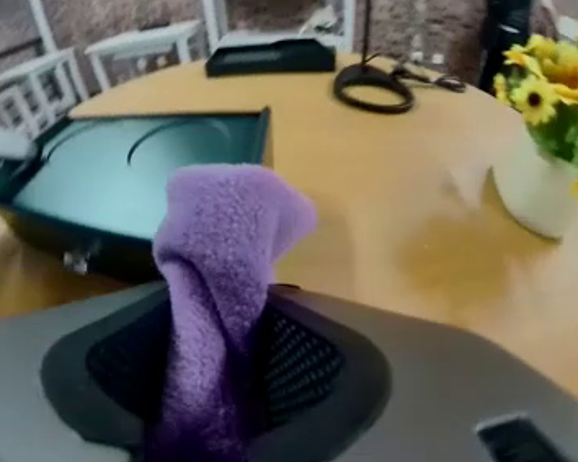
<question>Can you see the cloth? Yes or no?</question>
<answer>yes</answer>
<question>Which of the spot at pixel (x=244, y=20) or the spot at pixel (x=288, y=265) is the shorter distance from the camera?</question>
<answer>the spot at pixel (x=288, y=265)</answer>
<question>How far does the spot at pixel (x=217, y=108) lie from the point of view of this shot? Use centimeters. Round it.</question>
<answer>36 cm</answer>
